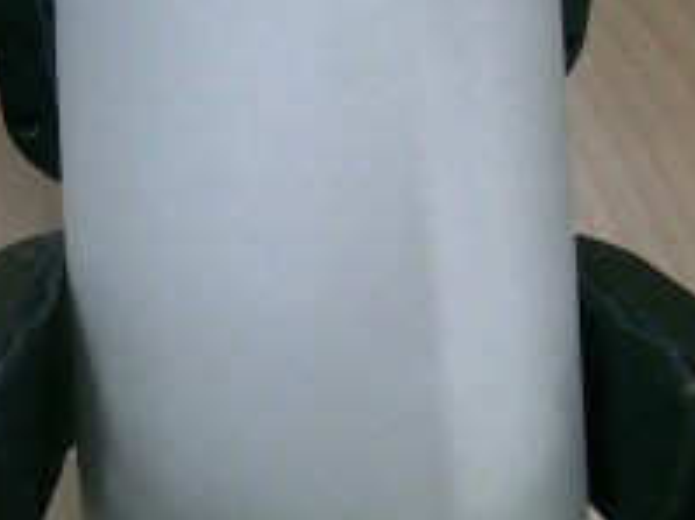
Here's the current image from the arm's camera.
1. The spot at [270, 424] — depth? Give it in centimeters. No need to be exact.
Approximately 7 cm.
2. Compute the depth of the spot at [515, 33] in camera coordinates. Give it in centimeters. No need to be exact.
8 cm.
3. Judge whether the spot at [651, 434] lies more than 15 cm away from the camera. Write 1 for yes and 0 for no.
0
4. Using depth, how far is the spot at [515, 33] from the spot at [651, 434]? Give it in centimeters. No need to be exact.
About 4 cm, straight-line.
